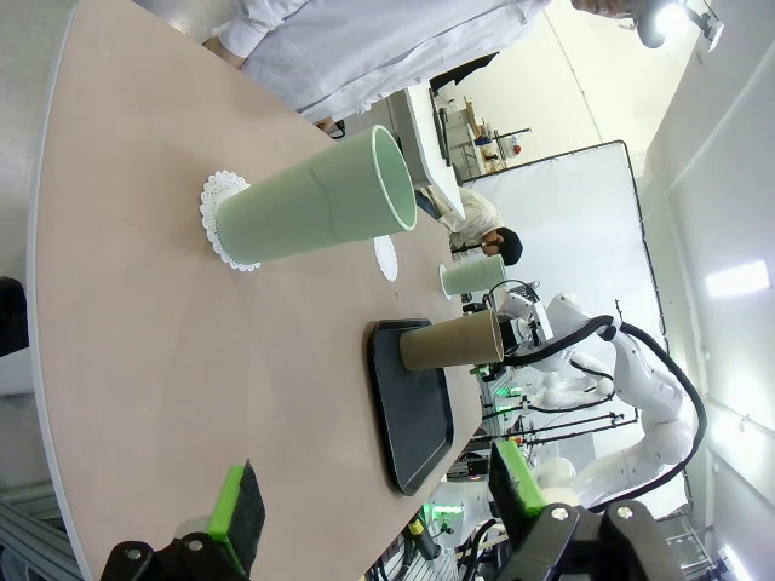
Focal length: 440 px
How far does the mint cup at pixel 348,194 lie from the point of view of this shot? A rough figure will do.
0.31 metres from the camera.
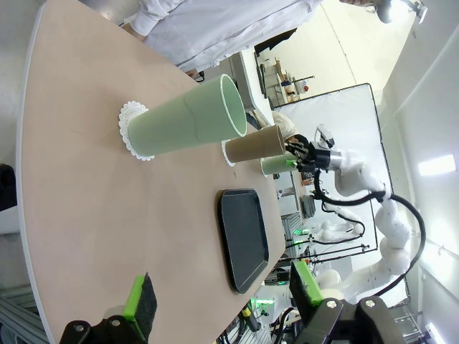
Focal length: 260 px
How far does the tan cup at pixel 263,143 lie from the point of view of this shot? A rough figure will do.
0.69 metres from the camera.
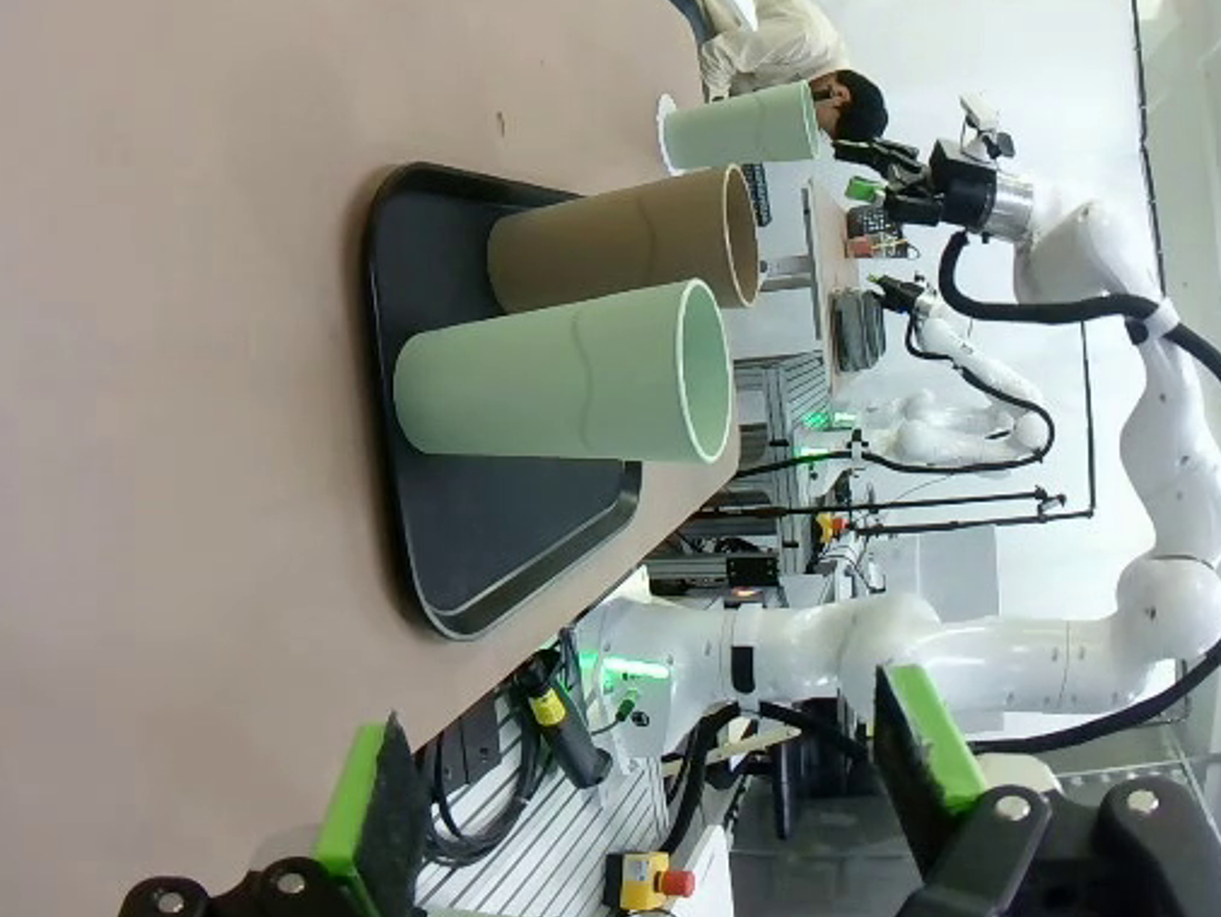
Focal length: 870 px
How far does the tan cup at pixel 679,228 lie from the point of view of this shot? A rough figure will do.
0.48 metres from the camera.
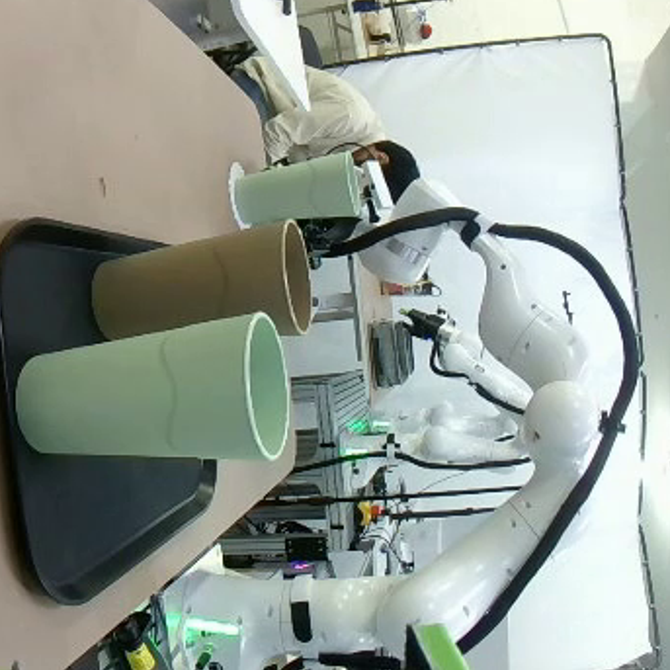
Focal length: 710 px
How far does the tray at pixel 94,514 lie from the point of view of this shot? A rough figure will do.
0.52 metres from the camera.
